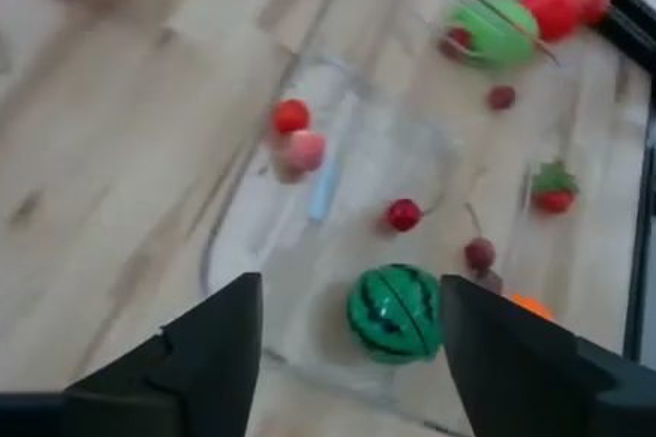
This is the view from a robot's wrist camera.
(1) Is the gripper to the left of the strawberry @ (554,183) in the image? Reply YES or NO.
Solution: YES
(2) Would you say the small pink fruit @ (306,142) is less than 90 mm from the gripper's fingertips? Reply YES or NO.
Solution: NO
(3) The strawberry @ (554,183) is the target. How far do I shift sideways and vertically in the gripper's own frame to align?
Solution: Move the gripper 0.20 m to the right and 0.06 m down.
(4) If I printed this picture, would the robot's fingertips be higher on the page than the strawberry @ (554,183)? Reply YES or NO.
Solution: NO.
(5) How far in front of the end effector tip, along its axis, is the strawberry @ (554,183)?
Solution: The strawberry @ (554,183): 0.29 m.
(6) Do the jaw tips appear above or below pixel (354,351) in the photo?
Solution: In the photo, the jaw tips are above pixel (354,351).
